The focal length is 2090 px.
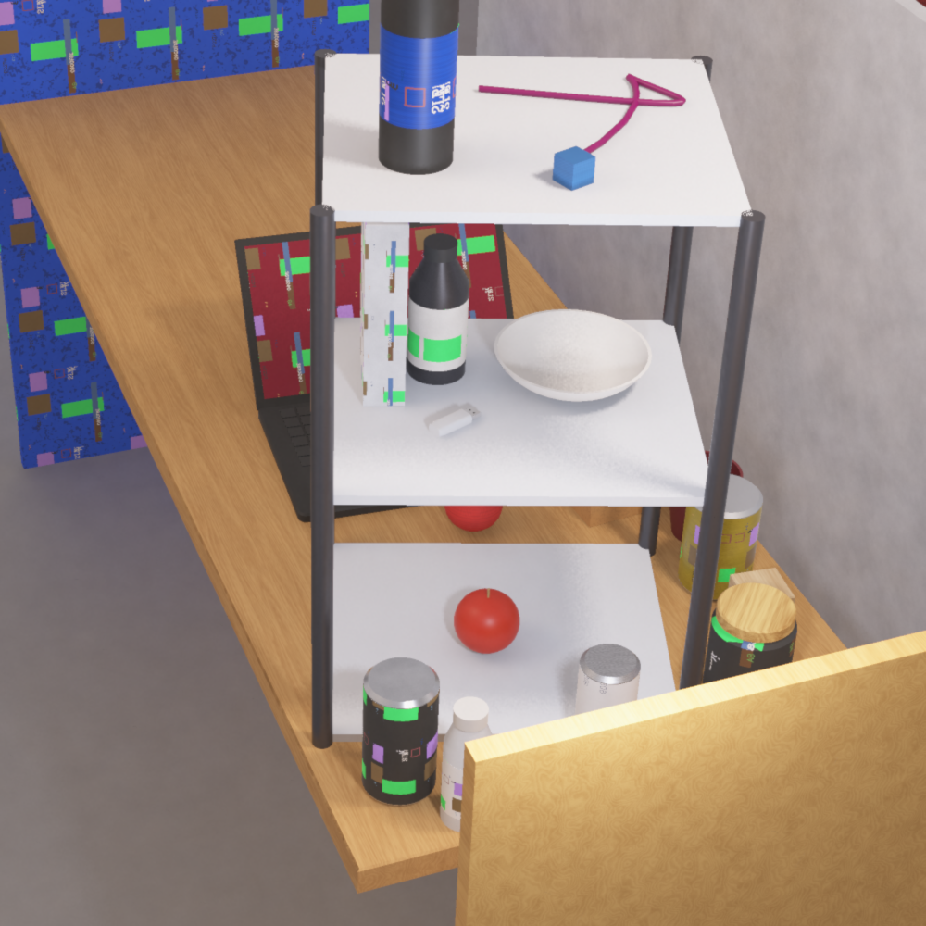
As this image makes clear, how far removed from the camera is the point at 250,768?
2772mm

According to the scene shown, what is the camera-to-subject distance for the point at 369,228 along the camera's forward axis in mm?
1756

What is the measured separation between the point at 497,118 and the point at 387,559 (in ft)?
1.810

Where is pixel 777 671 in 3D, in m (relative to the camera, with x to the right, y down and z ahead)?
(0.220, 0.146, 1.468)

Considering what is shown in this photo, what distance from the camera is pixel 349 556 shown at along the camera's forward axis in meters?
2.120

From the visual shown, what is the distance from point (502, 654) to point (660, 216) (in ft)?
1.820

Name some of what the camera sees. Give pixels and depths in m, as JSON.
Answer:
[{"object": "can", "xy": [400, 731], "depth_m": 1.789}]

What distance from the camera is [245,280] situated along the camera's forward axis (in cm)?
231.9

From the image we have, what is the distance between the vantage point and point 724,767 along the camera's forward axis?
1481mm

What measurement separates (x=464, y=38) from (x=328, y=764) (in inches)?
121.79

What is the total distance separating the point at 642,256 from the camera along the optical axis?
2.784 meters

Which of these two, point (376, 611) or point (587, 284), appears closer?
point (376, 611)

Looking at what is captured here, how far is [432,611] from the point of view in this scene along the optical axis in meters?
2.053

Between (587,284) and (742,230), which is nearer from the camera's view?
(742,230)

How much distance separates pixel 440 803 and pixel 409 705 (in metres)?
0.124

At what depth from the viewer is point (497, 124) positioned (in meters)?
1.726

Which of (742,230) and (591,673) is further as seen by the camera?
(591,673)

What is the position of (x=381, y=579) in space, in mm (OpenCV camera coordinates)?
(-81, 116, 2091)
